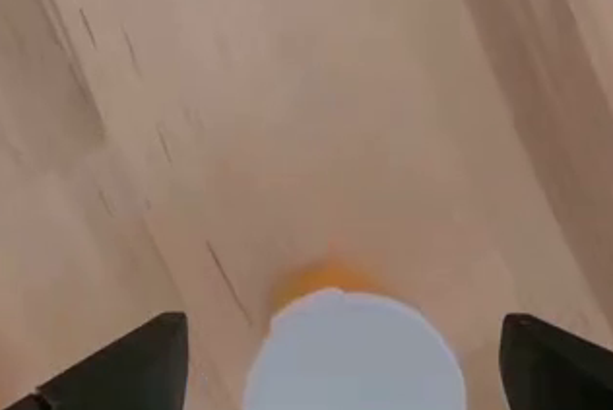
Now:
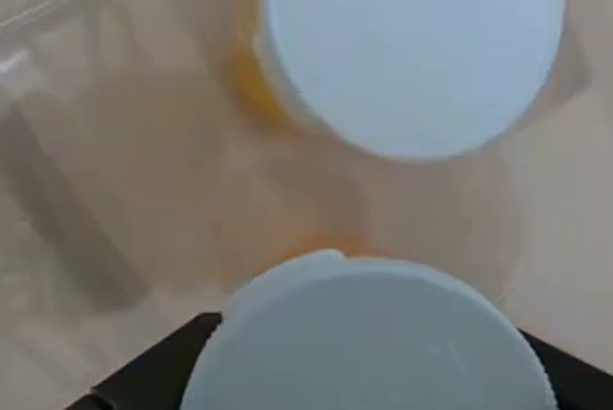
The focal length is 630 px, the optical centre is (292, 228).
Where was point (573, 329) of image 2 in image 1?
out of view
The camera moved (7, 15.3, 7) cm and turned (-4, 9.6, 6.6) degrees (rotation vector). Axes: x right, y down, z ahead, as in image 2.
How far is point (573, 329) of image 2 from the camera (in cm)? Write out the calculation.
Match in image 1: out of view, so can't triangulate
Depth ≈ 18.5 cm
